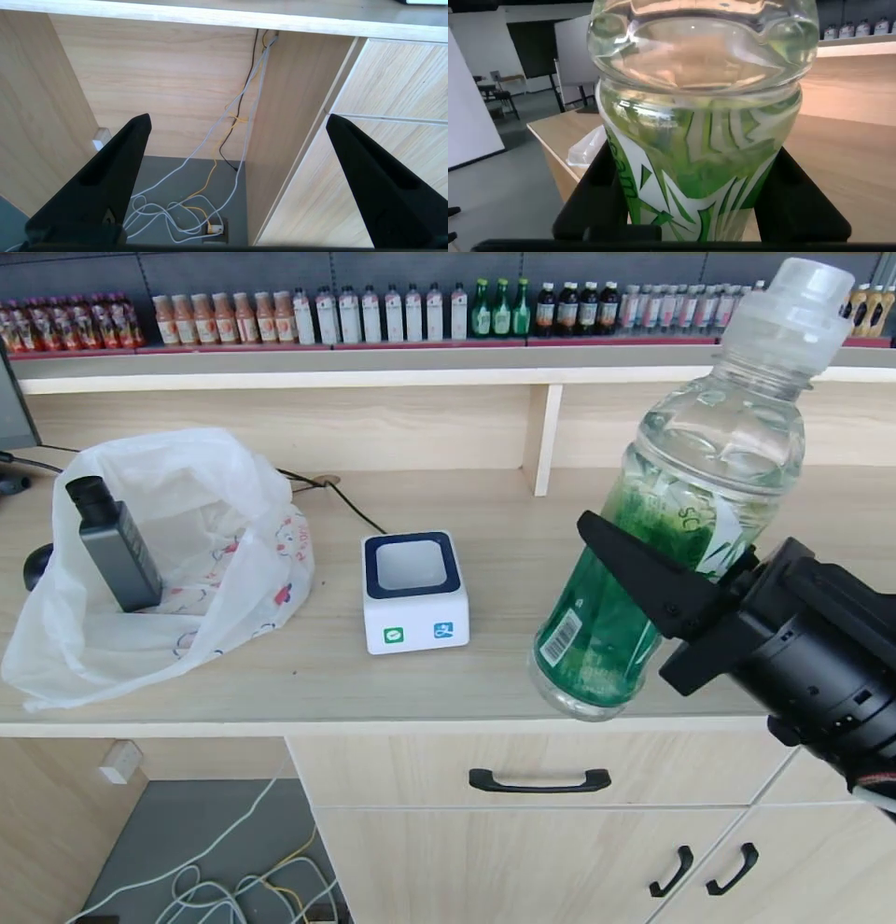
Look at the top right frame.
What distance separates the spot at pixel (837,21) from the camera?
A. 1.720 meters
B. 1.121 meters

A

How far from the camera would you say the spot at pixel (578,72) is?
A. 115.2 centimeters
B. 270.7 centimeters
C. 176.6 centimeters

A

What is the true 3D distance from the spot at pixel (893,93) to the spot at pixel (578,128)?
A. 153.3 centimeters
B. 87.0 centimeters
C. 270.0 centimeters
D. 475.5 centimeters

B

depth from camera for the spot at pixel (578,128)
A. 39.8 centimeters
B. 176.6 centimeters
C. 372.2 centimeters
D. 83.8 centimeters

D

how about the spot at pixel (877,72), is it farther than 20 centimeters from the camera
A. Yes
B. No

A

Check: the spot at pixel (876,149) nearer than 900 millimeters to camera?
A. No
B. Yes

B

